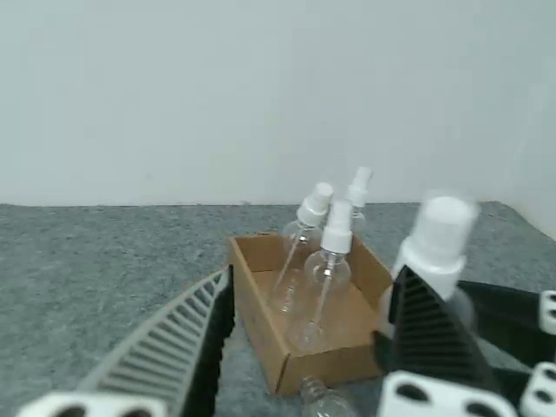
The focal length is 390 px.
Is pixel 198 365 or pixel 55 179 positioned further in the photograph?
pixel 55 179

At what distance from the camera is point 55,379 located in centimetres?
34.2

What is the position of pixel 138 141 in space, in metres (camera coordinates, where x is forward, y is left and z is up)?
(0.557, 0.196, 0.099)

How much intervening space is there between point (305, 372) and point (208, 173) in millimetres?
363

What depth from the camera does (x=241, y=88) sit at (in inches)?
21.79

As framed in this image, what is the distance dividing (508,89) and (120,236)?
677 millimetres

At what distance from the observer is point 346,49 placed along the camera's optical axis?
56.4 centimetres

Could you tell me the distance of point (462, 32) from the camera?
0.597 metres

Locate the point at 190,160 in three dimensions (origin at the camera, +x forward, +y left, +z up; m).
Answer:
(0.596, 0.132, 0.078)

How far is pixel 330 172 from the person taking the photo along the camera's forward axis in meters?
0.682

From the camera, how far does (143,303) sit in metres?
0.437

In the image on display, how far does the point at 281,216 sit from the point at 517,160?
511mm

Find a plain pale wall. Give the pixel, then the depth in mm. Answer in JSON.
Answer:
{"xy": [261, 87], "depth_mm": 561}

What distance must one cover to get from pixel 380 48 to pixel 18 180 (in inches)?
21.41

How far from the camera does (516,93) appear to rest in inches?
27.28

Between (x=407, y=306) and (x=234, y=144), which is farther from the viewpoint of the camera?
(x=234, y=144)

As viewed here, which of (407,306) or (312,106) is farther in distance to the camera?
(312,106)

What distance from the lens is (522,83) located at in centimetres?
68.2
